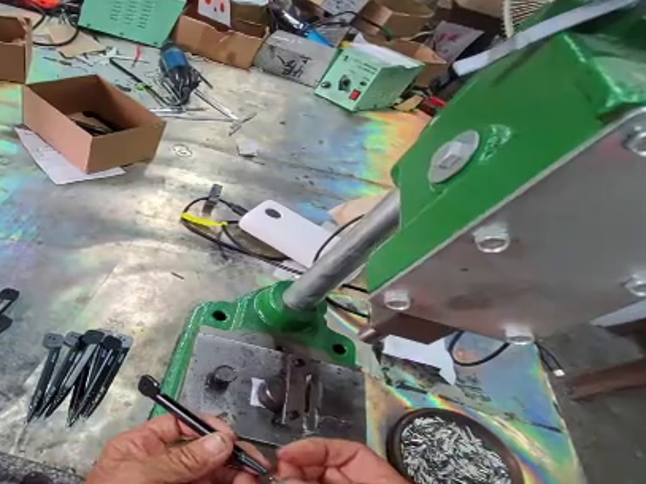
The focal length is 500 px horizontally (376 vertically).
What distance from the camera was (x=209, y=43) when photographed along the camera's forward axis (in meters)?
0.868

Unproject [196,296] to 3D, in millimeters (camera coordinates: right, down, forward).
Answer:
(-126, 74, 493)

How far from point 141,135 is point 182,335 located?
0.334 meters

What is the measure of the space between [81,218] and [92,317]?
16.2 centimetres

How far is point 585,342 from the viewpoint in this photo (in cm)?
167.0

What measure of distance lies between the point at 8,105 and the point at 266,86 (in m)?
0.458

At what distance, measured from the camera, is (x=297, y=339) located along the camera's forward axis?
0.474 metres

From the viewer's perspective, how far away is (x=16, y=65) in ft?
2.035

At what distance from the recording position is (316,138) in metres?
0.846

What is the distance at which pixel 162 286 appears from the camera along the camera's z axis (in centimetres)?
48.4

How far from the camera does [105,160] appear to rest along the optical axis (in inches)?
21.81

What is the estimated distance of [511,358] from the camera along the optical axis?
0.640 meters

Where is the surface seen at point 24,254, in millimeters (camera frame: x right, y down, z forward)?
(-287, 15, 433)

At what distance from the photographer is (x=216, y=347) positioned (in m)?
0.404

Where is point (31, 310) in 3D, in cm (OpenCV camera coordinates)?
(-26.0, 8.2, 40.0)
